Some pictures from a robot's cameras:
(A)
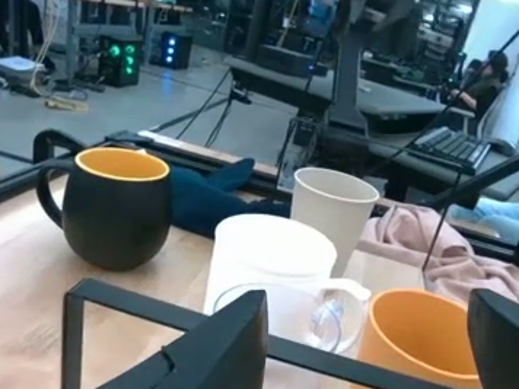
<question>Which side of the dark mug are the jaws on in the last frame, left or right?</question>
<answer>right</answer>
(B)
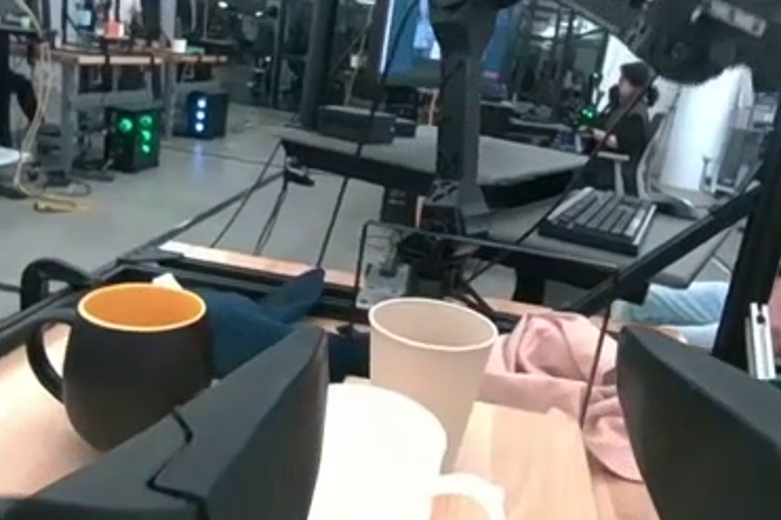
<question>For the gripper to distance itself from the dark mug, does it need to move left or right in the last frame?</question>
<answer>right</answer>
